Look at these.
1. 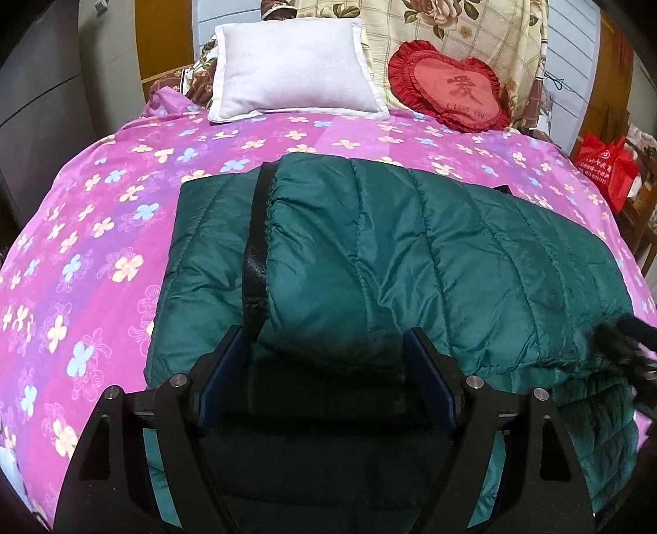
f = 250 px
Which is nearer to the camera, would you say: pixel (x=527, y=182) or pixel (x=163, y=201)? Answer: Pixel (x=163, y=201).
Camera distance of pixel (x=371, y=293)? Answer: 110 mm.
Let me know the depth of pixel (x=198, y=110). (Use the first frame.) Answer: 533 mm.
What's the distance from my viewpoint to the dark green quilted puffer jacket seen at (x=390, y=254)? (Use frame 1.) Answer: 119 mm.
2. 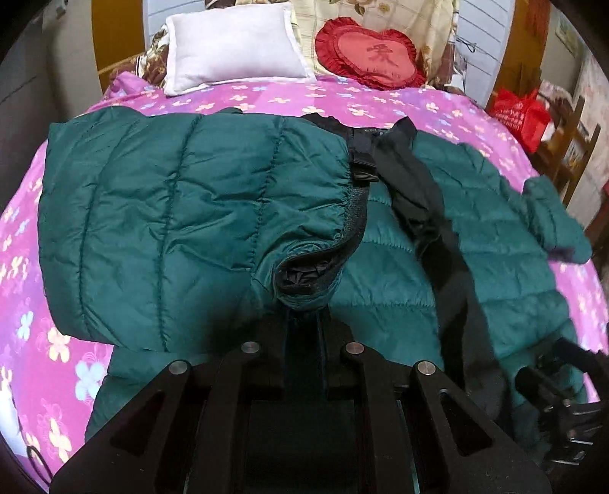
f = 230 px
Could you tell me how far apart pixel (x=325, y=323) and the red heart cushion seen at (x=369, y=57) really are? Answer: 935 mm.
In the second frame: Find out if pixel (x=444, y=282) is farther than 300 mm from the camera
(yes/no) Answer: No.
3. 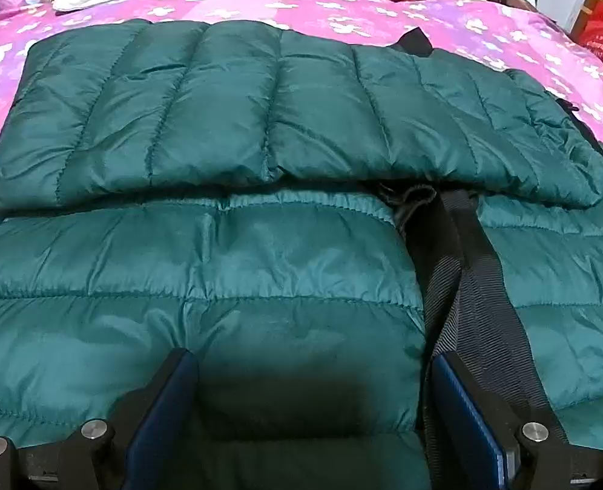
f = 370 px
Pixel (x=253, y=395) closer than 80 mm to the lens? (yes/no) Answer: No.
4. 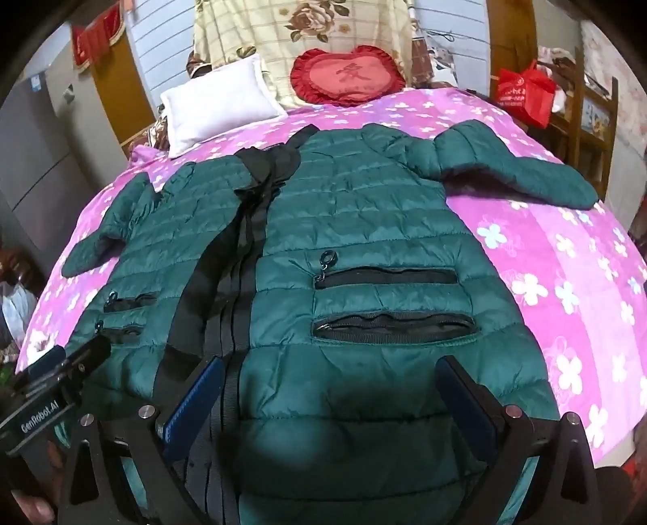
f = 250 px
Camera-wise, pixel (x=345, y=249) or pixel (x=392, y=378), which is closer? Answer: Pixel (x=392, y=378).
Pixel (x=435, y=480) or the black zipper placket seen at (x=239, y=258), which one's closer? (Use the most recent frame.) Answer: Pixel (x=435, y=480).
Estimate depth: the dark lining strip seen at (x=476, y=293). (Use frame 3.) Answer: 136 mm.
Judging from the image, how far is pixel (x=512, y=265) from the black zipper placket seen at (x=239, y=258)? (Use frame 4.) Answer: 269 mm.
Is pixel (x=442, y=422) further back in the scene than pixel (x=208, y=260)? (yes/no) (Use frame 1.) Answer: No.
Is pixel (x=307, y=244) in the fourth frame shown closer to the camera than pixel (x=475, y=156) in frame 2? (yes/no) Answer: Yes.
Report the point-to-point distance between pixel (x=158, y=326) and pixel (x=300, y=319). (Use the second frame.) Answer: 74 mm.
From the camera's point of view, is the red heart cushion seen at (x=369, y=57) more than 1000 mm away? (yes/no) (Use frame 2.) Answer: No.
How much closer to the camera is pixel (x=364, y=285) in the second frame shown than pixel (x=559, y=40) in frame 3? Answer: 519 mm.
